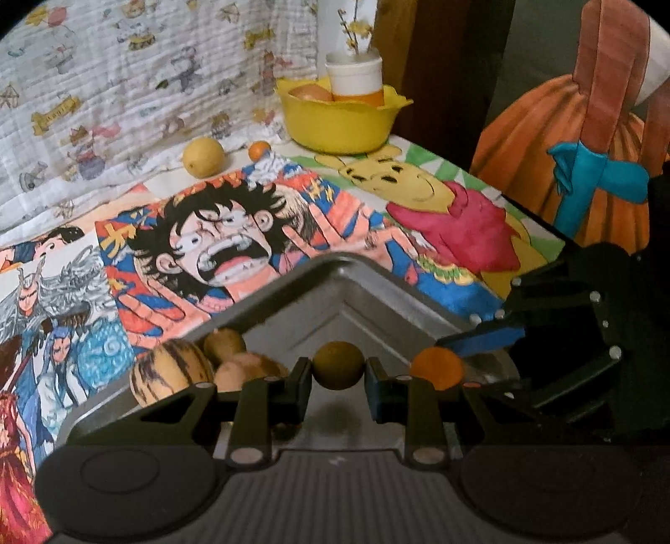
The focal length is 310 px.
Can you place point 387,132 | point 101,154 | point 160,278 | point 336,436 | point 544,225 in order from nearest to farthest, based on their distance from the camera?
point 336,436
point 160,278
point 101,154
point 387,132
point 544,225

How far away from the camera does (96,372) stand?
182 millimetres

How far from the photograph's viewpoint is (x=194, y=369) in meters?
0.157

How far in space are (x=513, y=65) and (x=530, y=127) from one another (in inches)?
5.63

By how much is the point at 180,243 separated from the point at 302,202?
142 millimetres

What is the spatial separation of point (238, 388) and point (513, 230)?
39.1 cm

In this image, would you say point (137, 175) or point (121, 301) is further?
point (137, 175)

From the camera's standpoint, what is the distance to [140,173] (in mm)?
352

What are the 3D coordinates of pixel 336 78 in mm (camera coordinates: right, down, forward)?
(-3, -304, 369)

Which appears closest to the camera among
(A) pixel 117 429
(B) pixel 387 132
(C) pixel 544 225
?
(A) pixel 117 429

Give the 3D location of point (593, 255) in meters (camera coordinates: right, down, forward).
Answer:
(0.167, -0.023, 0.151)

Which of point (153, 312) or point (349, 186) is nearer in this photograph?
point (153, 312)

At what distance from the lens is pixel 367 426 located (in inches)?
7.43

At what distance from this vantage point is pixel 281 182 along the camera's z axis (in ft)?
1.206

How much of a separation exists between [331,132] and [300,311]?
11.64 inches

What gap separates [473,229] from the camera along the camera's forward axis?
0.343 metres

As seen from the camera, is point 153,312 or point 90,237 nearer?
point 153,312

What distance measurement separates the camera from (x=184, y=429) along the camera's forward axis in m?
0.067

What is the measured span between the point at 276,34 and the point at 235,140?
0.648ft

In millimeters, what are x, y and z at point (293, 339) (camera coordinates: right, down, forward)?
(-33, 37, 229)

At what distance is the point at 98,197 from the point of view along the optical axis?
0.309 m

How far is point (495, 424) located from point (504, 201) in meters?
0.445

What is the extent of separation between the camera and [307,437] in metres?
0.181
